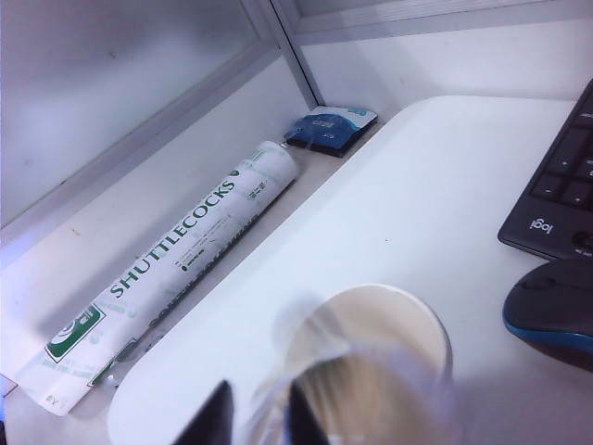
What's the distance between the spot at pixel [441, 342] and the spot at pixel [173, 139]? Give it in mm.
Answer: It's about 468mm.
What's the distance between the spot at pixel [258, 32] and the spot at pixel [6, 163]? Give it in mm.
Answer: It's about 349mm.
What's the distance between the spot at pixel [43, 72] and the spot at pixel [517, 400]? Give it in mm.
Answer: It's about 523mm.
Can you tell how far the spot at pixel [231, 224] is from the camera? Give it in mm.
Answer: The spot at pixel [231, 224] sits about 514mm away.
